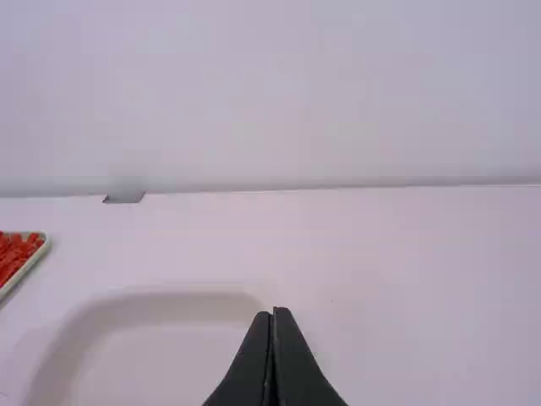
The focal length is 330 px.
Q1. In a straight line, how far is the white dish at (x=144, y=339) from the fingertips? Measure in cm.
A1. Approx. 26.9 centimeters.

